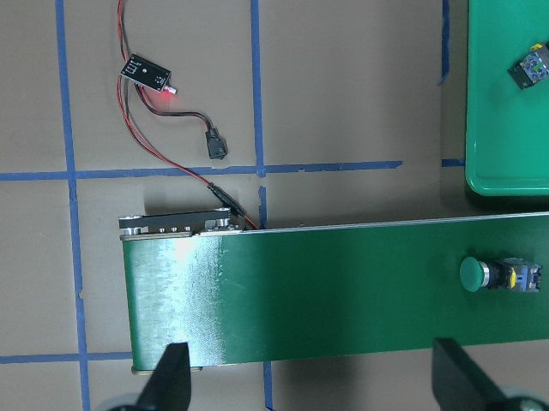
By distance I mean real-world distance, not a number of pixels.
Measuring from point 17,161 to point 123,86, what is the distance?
0.538ft

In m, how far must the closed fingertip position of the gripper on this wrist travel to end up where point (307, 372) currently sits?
0.410

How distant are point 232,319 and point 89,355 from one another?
0.724ft

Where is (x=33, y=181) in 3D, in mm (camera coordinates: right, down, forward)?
(-307, -33, 502)

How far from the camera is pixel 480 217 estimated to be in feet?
1.503

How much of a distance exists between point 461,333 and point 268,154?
1.034ft

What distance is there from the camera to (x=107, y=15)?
49.1 cm

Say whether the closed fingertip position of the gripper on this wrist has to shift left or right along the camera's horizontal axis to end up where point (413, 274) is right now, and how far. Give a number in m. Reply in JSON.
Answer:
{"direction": "right", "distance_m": 0.144}

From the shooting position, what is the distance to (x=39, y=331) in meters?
0.517

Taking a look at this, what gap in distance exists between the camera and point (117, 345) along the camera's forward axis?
0.522 m

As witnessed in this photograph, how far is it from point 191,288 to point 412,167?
0.318 meters

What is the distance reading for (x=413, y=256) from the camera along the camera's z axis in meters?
0.454

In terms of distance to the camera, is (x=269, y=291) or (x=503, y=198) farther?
(x=503, y=198)

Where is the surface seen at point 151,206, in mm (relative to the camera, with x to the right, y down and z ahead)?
(-161, 0, 511)

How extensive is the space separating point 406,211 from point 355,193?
7.2 cm

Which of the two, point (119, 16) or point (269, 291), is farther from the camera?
point (119, 16)

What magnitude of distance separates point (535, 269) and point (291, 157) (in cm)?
30.7

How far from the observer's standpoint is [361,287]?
1.485 feet

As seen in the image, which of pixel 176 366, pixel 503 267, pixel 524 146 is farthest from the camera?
pixel 524 146

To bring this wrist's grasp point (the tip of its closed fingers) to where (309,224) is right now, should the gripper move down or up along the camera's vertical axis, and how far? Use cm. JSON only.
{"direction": "up", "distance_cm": 3.4}

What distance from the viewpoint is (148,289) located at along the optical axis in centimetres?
44.3

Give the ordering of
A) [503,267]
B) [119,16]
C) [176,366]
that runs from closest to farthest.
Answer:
1. [176,366]
2. [503,267]
3. [119,16]

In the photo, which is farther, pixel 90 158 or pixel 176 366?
pixel 90 158

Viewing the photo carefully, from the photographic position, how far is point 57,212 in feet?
1.661

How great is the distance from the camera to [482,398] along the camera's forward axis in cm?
11.0

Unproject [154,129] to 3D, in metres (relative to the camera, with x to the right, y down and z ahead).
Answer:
(-0.154, -0.098, 0.504)

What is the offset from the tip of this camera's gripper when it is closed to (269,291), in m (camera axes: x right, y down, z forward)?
(-0.020, 0.038, 0.288)
